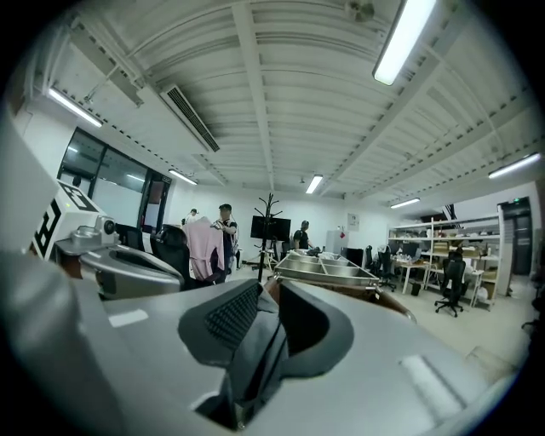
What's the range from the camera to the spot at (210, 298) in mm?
71 millimeters.
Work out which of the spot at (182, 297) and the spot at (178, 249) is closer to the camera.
The spot at (182, 297).
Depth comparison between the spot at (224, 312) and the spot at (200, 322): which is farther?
The spot at (224, 312).
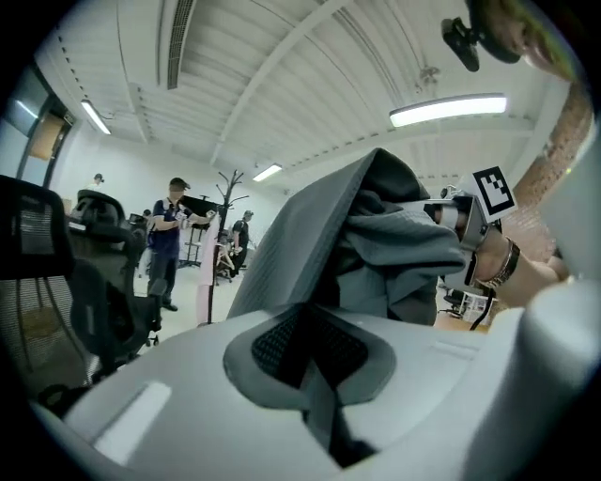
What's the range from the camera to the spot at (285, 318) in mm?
81 millimeters.
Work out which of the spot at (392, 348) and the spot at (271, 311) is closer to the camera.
The spot at (392, 348).
